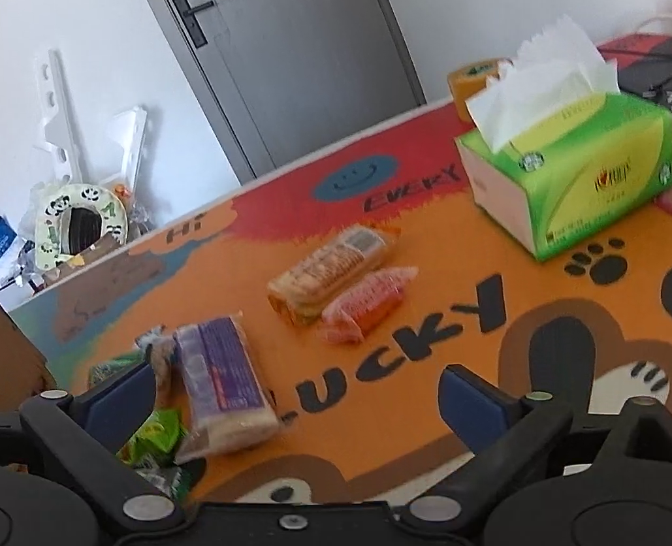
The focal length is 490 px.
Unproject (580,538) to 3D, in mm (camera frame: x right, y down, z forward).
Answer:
(31, 33, 49)

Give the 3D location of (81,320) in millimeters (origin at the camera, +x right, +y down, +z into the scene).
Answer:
(-274, 54, 479)

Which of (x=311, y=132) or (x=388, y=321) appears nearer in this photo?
(x=388, y=321)

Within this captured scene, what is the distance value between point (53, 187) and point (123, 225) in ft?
1.031

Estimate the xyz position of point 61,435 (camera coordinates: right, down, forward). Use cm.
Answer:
(-4.6, 2.8, 7.1)

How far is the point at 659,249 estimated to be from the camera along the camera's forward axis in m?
0.252

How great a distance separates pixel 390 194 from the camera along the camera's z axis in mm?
439

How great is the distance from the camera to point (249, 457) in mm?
251

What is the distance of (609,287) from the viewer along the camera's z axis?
249 mm

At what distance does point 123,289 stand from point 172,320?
0.448 ft

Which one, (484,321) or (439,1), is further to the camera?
(439,1)

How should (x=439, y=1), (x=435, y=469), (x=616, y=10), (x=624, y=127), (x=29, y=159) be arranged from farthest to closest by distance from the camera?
(x=29, y=159), (x=439, y=1), (x=616, y=10), (x=624, y=127), (x=435, y=469)

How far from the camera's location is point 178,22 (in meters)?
1.655

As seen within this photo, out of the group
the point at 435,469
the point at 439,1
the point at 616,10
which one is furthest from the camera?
the point at 439,1

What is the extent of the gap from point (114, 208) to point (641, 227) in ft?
5.614

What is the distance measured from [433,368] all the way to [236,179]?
1869mm

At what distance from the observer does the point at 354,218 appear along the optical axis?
43.1 centimetres

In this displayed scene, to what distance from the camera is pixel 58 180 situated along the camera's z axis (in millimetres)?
1701

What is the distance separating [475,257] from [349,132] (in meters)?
1.797

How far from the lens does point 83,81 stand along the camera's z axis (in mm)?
1669

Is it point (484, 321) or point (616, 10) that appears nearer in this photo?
point (484, 321)

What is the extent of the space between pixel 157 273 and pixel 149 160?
1576 mm

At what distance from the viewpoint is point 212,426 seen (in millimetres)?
239
